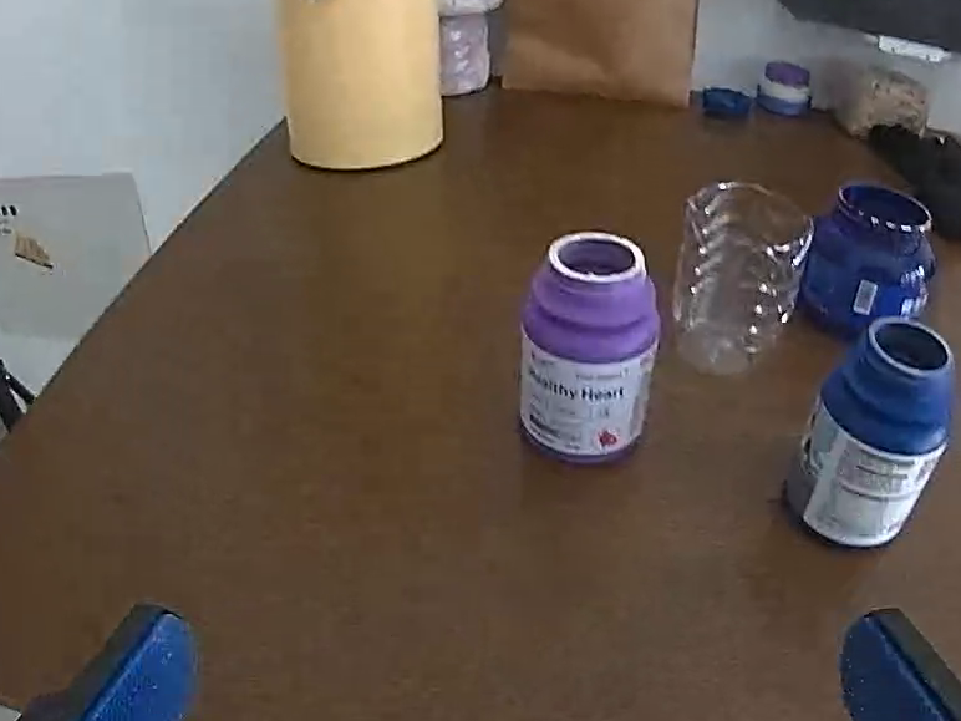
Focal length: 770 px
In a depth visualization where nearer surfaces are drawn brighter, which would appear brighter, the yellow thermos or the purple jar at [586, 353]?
the purple jar

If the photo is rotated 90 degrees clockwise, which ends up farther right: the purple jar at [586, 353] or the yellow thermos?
the yellow thermos

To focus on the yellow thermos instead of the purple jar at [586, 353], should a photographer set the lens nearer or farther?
farther

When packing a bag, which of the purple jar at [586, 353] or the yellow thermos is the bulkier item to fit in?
the yellow thermos

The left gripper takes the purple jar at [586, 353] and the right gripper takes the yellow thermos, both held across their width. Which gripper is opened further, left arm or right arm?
right arm

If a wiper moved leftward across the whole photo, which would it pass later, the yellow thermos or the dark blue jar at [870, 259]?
the yellow thermos

